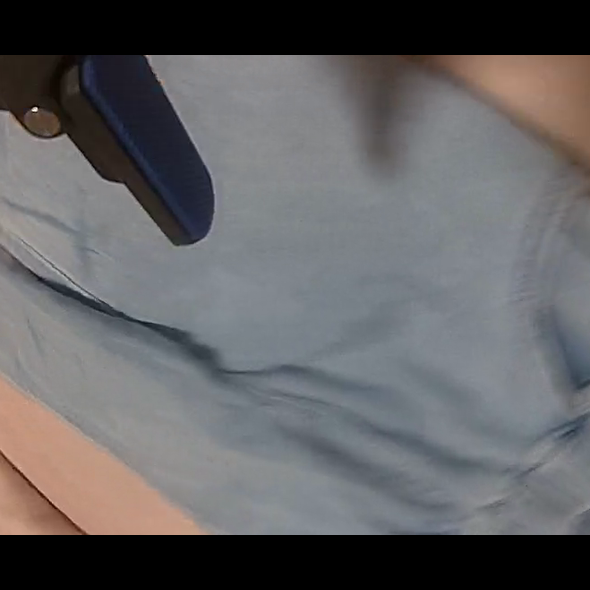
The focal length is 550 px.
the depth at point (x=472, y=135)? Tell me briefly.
Measured from the camera, point (x=472, y=135) is 6.7 inches away.
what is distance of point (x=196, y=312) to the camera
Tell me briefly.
Point (x=196, y=312) sits 10.4 inches from the camera.
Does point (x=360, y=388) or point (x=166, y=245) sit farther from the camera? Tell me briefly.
Measured from the camera, the farther of point (x=360, y=388) and point (x=166, y=245) is point (x=166, y=245).
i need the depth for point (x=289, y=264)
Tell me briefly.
From the lens, point (x=289, y=264) is about 8.9 inches away.
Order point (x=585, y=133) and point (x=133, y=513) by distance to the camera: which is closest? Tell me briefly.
Of point (x=133, y=513) and point (x=585, y=133), the one nearer the lens is point (x=585, y=133).
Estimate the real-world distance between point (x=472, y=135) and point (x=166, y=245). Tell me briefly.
A string stretched from point (x=472, y=135) to point (x=166, y=245) would measure 5.9 inches.
